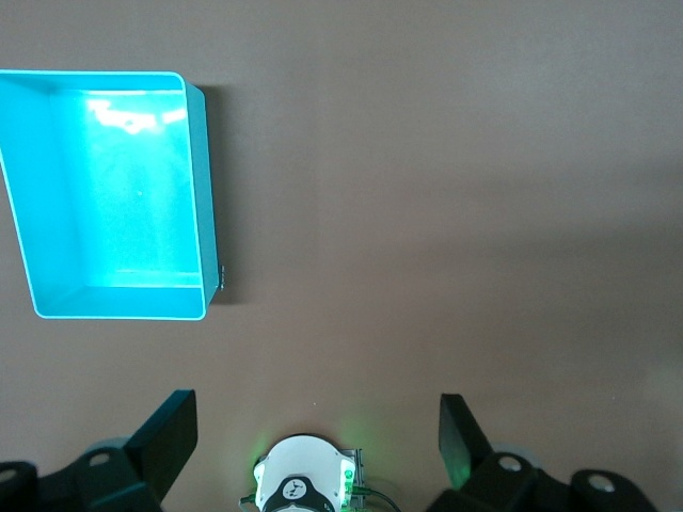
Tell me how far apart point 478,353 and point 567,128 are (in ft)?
1.253

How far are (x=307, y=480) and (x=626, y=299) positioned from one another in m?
0.612

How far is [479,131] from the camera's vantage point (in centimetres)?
60.2

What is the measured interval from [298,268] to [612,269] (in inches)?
20.01

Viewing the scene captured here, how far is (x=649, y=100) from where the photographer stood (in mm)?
591

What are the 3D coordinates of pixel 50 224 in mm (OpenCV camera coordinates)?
(-426, -52, 593)

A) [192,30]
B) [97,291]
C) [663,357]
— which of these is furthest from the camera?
[663,357]

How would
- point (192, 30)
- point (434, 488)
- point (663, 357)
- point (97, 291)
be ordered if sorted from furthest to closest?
point (434, 488)
point (663, 357)
point (97, 291)
point (192, 30)

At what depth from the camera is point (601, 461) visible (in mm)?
779

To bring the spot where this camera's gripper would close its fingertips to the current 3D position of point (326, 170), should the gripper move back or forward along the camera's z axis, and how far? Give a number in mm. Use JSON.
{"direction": "forward", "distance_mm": 452}

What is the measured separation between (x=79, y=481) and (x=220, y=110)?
0.574 m

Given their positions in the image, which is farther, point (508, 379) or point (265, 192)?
point (508, 379)

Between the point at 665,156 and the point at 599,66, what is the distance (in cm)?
17.3

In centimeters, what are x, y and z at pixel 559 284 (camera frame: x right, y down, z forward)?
(35.2, 3.9, 67.3)

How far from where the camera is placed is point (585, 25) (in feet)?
1.844

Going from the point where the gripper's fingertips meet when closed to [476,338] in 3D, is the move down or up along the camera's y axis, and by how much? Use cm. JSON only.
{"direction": "down", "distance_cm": 7.0}

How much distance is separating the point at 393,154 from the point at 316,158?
11.4 centimetres

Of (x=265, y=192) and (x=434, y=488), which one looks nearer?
(x=265, y=192)

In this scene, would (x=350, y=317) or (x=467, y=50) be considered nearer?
(x=467, y=50)

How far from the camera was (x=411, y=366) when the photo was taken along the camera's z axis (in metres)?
0.715

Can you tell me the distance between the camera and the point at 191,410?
146 mm

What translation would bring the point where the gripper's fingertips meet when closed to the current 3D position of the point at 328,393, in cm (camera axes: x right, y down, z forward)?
(-1.9, 17.2, 56.5)

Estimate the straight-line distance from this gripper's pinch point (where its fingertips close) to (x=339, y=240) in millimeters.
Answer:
493

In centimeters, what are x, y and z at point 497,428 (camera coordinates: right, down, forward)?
(28.1, 30.8, 75.5)

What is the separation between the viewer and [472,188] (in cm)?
62.6

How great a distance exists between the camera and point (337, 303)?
2.228 ft

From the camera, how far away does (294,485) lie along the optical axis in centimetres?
67.4
